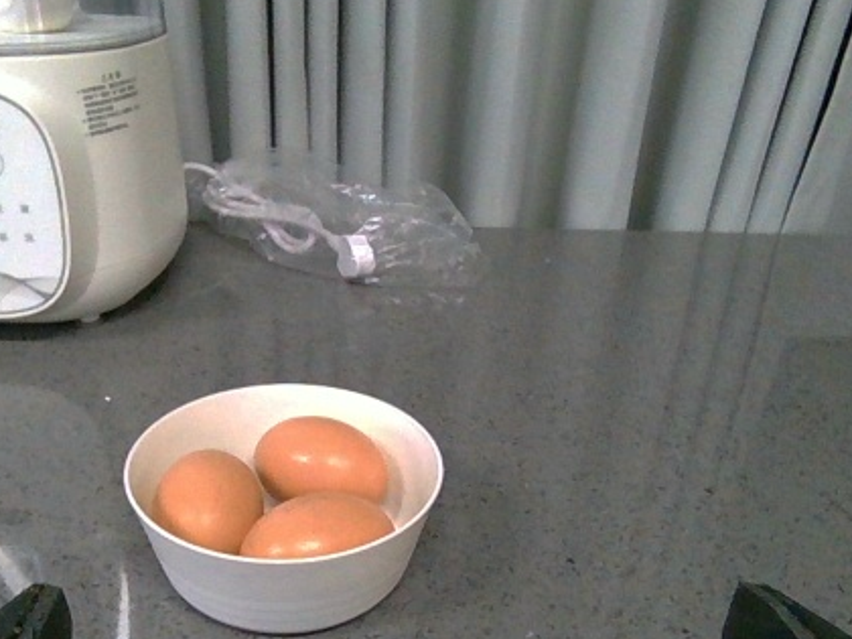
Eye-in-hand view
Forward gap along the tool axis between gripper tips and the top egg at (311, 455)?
It's 19.7 cm.
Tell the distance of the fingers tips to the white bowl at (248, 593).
I'd put it at 17.5 cm.
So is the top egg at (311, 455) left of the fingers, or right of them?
The top egg at (311, 455)? left.
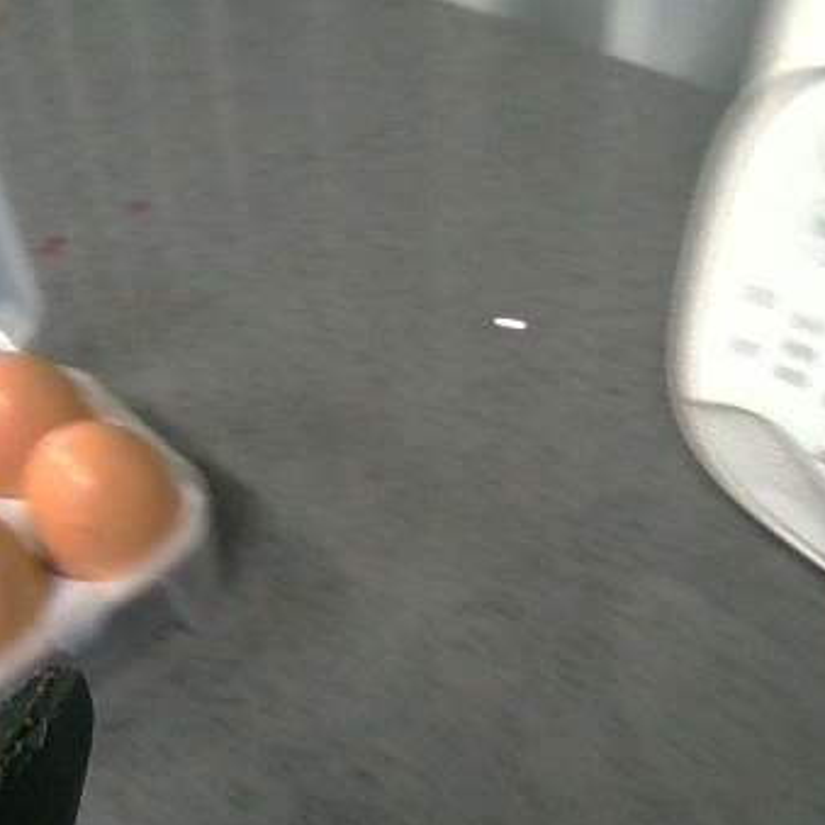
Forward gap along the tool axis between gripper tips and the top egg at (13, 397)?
It's 18.2 cm.
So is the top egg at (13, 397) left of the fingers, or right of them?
The top egg at (13, 397)? left.
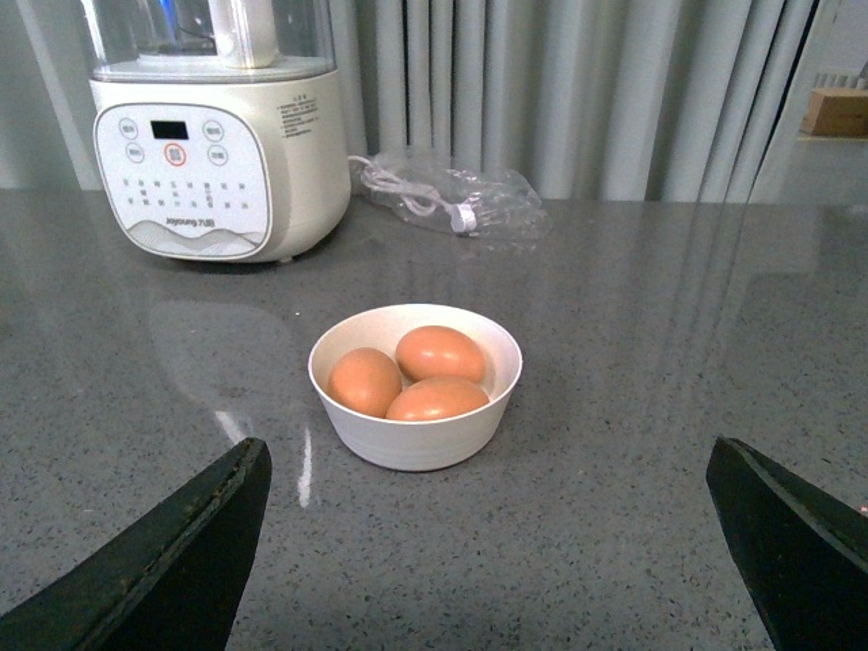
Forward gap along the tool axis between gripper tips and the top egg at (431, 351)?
It's 19.7 cm.
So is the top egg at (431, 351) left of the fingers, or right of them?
The top egg at (431, 351)? left.
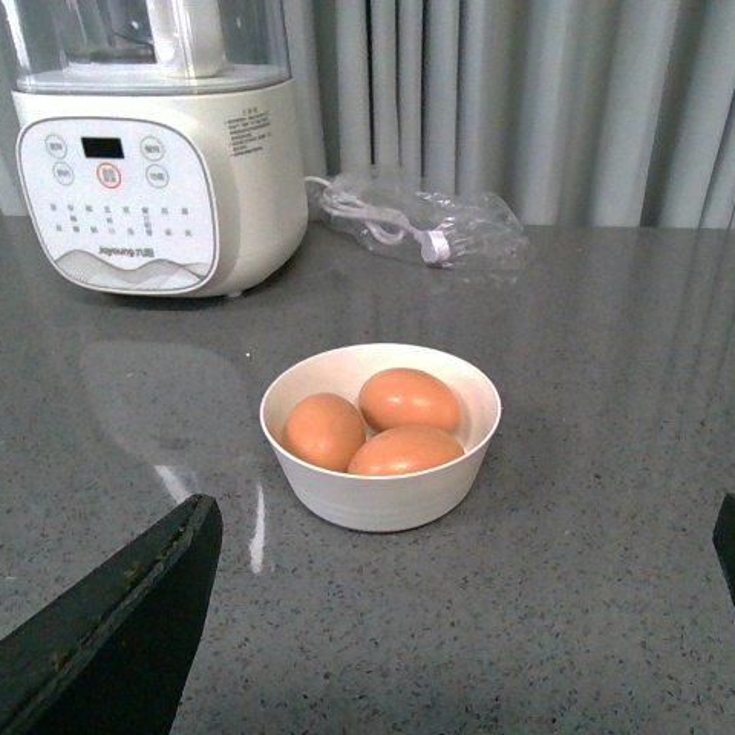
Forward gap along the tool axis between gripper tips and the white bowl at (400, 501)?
It's 13.0 cm.
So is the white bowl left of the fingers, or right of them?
The white bowl? left.
